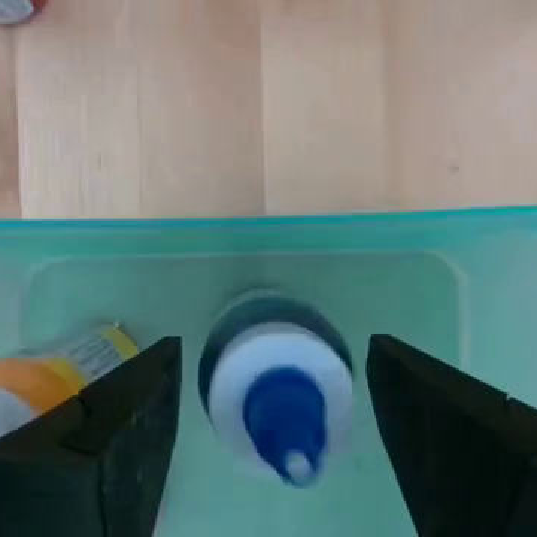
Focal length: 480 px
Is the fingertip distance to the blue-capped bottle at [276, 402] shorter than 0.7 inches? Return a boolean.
false
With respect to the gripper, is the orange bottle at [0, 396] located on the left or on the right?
left
